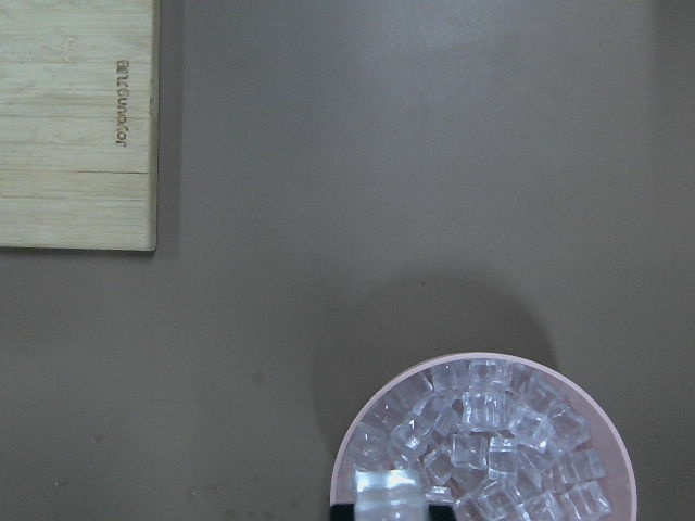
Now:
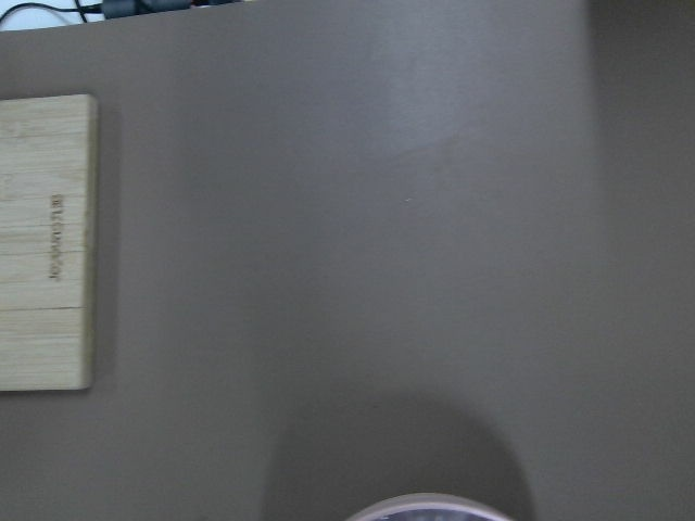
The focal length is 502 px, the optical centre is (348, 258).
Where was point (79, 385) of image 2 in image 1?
[146, 247]
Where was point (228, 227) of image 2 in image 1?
[290, 105]
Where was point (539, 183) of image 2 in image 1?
[590, 83]
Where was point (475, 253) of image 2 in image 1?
[523, 146]
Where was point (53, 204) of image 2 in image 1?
[119, 69]
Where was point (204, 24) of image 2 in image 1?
out of view
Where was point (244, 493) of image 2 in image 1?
[296, 350]
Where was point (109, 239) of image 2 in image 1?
[172, 109]
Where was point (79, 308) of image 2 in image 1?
[146, 174]
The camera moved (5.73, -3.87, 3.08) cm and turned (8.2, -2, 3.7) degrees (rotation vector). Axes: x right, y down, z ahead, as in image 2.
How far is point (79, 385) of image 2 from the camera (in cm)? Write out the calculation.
Match in image 1: (146, 247)
Lens distortion: small
Without the rotation = (146, 247) rotated by (-8.2, 2, -3.7) degrees = (166, 331)
Parallax in x = 166 - 79 = 87 px
Pixels from centre = 166 - 348 = -182 px
Depth = (focal length * move right - pixels from centre * move ahead) / parallax = (502 * 5.73 - (-182) * 3.08) / 87 = (2876.46 - (-560.56)) / 87 = 3437.02 / 87 = 39.5 cm
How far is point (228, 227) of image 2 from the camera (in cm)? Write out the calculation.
Match in image 1: (290, 105)
Lens distortion: small
Without the rotation = (290, 105) rotated by (-8.2, 2, -3.7) degrees = (302, 184)
Parallax in x = 302 - 228 = 74 px
Pixels from centre = 302 - 348 = -46 px
Depth = (focal length * move right - pixels from centre * move ahead) / parallax = (502 * 5.73 - (-46) * 3.08) / 74 = (2876.46 - (-141.68)) / 74 = 3018.14 / 74 = 40.8 cm
